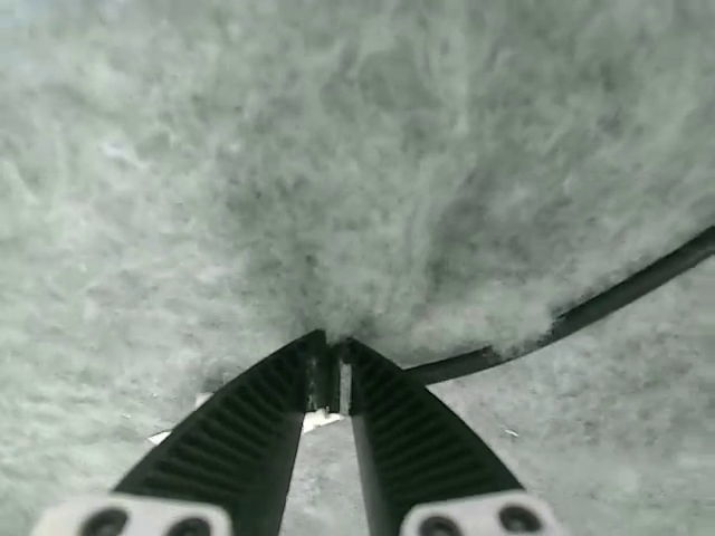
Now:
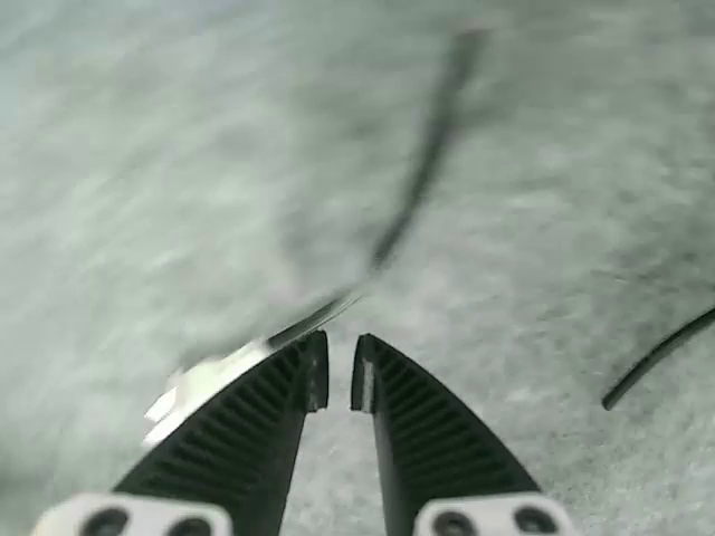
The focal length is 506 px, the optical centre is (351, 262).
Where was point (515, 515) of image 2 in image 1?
on the gripper
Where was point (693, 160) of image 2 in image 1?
out of view
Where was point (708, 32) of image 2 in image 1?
out of view
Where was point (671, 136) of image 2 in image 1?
out of view
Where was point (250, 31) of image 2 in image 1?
out of view
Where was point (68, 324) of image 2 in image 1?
[74, 359]
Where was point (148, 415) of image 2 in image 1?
hidden
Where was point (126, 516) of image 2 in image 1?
on the gripper
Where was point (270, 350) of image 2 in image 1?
hidden
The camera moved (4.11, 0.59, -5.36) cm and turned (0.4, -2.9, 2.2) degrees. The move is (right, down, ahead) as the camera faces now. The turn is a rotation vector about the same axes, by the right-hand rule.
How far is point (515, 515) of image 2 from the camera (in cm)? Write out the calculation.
Same point in image 1: it moves with the camera, so can't triangulate
Depth by eye ≈ 7.6 cm
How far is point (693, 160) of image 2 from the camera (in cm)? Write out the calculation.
Same point in image 1: out of view, so can't triangulate
Depth by eye ≈ 14.9 cm
